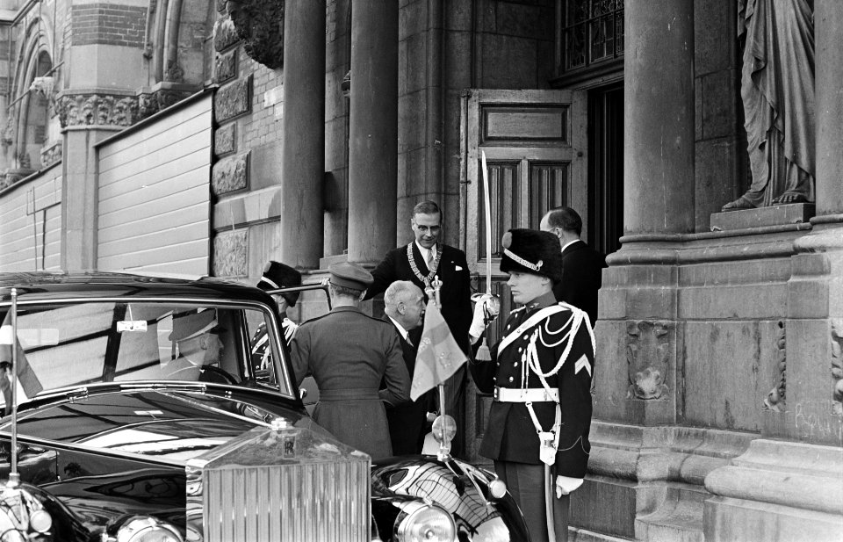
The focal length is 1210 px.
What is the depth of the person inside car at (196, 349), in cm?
551.6
